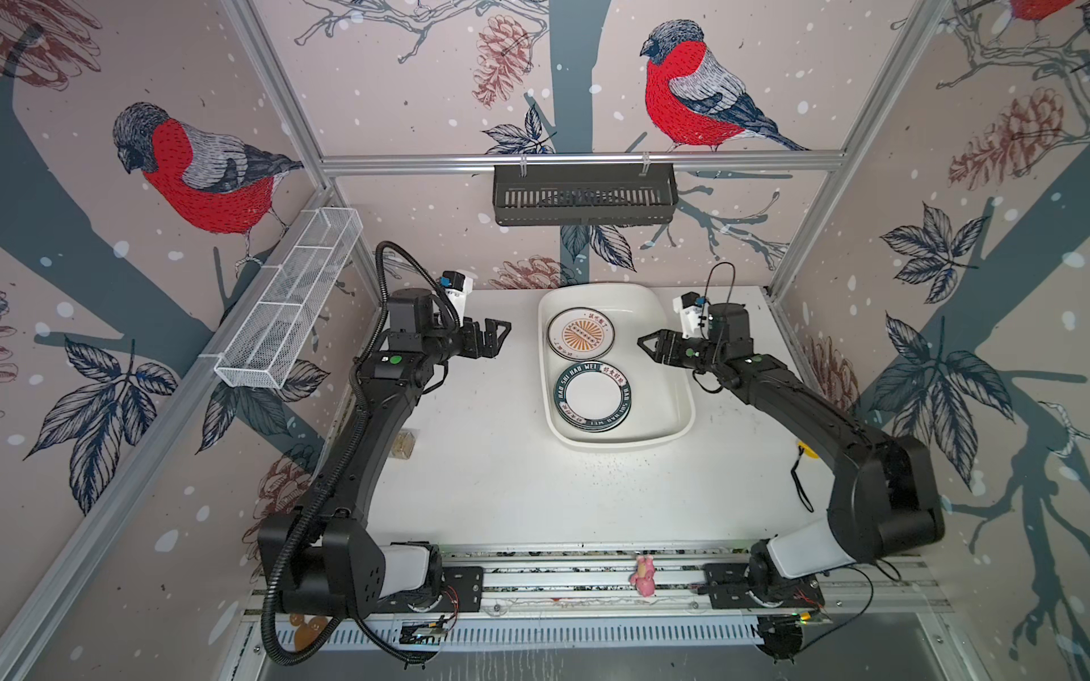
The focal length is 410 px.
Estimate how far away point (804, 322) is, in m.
1.133
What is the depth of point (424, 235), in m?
1.126
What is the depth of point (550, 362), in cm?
106.2
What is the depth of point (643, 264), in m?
1.213
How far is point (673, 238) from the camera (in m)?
1.147
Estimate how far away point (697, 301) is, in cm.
79.7
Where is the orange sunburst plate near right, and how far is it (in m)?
(575, 333), 1.117 m
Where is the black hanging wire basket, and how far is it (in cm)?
(556, 202), 107.3 cm
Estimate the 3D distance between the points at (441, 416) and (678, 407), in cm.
56.2
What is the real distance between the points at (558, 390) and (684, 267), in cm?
55.3
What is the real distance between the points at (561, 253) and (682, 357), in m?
0.538
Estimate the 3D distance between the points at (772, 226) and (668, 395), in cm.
53.7
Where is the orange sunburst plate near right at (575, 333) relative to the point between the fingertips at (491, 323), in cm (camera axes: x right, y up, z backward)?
17.7, -2.3, -31.5
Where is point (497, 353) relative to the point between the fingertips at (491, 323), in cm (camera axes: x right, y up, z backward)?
2.2, -5.3, 7.4
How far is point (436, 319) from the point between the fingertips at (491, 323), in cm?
11.0
